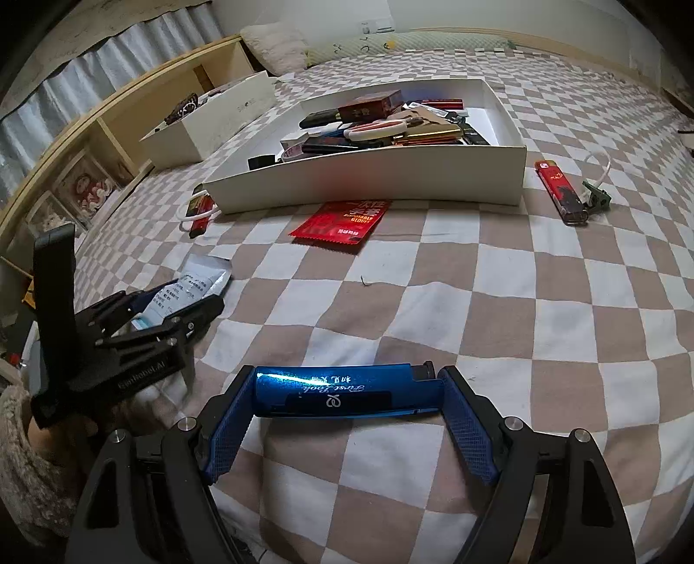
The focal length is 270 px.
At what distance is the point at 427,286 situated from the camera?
0.478ft

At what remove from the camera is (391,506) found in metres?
0.084

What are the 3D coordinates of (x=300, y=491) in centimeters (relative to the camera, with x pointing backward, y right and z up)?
(-9.8, -2.3, -8.8)

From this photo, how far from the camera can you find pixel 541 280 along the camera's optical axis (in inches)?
4.97

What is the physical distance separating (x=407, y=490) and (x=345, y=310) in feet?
0.323

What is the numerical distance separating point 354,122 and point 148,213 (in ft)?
1.282

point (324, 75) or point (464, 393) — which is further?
point (324, 75)

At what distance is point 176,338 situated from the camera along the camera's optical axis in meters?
0.135

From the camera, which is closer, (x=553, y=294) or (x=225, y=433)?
(x=225, y=433)

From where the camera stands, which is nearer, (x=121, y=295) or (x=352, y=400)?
(x=352, y=400)

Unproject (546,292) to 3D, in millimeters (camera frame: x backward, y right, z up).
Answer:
(-121, 110, 4)

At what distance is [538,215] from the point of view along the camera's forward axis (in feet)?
0.508

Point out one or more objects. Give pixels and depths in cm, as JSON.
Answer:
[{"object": "glossy blue lighter", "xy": [348, 392], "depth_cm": 10.3}]

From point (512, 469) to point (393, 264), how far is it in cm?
13.2

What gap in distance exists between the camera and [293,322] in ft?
0.505

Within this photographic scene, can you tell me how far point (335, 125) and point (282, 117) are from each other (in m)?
0.124

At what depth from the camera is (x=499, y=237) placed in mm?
153

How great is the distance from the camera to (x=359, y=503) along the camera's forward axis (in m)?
0.089
